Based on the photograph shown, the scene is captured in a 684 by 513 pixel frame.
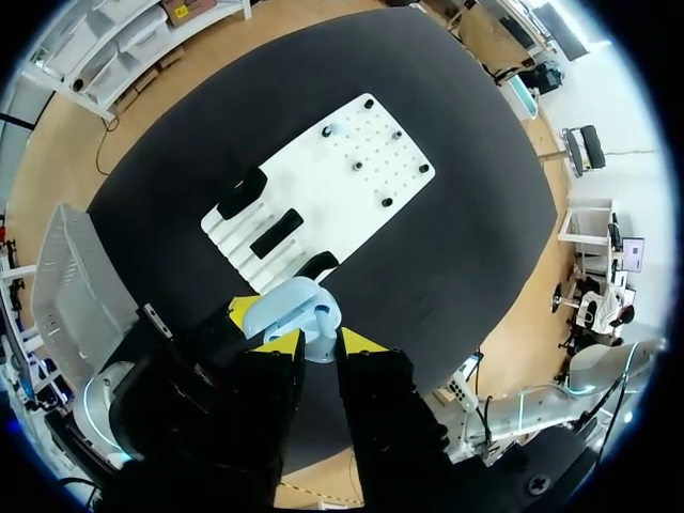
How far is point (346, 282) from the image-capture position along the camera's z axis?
293 mm

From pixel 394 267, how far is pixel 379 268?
2.3 centimetres

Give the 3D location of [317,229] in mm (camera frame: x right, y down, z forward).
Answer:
(-13, -24, 275)

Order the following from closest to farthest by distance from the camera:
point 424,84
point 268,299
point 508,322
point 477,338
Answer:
point 268,299
point 424,84
point 477,338
point 508,322

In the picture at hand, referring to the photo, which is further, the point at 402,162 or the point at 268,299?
the point at 402,162

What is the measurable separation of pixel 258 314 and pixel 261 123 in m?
0.258

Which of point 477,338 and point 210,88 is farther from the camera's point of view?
point 477,338

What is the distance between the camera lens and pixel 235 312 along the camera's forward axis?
0.403 ft

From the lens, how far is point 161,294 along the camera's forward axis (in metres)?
0.256

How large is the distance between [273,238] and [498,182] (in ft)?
1.343

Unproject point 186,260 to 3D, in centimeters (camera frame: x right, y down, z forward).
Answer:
(-18.9, 1.5, 26.0)

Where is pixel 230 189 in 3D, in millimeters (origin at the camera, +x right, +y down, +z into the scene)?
(-125, -76, 262)

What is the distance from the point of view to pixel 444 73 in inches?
11.57

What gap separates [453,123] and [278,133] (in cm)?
29.2

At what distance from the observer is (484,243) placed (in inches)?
12.91

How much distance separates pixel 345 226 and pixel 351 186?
51 mm

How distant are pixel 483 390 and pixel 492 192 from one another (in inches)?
71.46

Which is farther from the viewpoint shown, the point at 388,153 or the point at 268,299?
the point at 388,153

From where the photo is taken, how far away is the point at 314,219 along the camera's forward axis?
0.274 meters

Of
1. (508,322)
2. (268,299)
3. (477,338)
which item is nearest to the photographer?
(268,299)

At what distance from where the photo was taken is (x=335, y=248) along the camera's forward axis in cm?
28.1

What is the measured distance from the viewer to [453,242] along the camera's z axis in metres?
0.316

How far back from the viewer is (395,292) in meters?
0.307
